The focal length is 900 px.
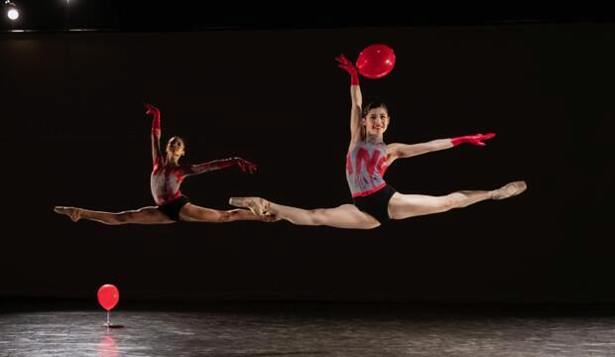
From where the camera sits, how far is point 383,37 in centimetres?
890

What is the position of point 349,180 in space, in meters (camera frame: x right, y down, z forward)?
(0.40, 0.02, 8.45)

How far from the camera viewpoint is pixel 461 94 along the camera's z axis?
29.0ft

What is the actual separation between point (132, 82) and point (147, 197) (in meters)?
1.20

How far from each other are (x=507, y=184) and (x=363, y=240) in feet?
4.93

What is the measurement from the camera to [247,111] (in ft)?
29.8

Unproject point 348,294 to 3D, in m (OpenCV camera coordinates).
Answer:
(0.41, 1.14, 8.84)

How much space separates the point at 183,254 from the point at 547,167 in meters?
3.71

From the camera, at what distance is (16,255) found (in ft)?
30.1

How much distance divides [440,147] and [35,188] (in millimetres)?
4153

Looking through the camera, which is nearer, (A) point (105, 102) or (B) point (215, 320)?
(B) point (215, 320)

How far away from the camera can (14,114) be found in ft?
30.5

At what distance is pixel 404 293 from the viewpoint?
28.9 feet

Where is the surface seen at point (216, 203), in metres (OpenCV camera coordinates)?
(-0.90, 0.25, 8.94)

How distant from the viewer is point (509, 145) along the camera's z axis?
8.76m

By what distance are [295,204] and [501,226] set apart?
2.03 m

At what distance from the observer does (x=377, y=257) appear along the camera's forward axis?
8.80 m

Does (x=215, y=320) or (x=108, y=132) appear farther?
(x=108, y=132)

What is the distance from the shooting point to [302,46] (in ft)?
29.6

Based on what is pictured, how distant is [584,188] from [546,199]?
402 mm
